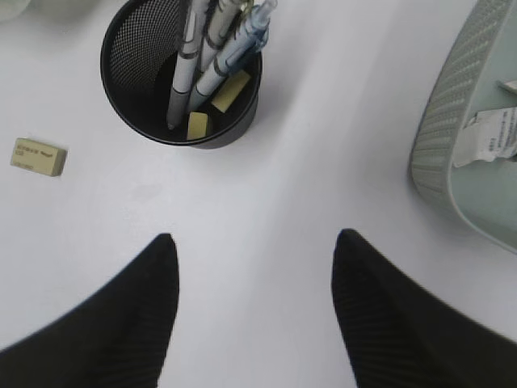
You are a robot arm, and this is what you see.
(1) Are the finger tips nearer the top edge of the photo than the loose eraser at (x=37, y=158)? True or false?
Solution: false
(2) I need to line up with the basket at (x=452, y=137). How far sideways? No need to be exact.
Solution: 0.11 meters right
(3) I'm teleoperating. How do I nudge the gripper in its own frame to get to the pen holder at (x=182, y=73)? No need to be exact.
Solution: 0.04 meters left, then 0.03 meters up, then 0.14 meters forward
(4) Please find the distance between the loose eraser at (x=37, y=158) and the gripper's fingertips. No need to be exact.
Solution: roughly 0.24 meters
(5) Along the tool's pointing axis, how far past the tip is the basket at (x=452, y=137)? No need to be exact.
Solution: roughly 0.10 meters
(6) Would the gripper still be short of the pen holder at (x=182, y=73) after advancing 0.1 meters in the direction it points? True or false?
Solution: true
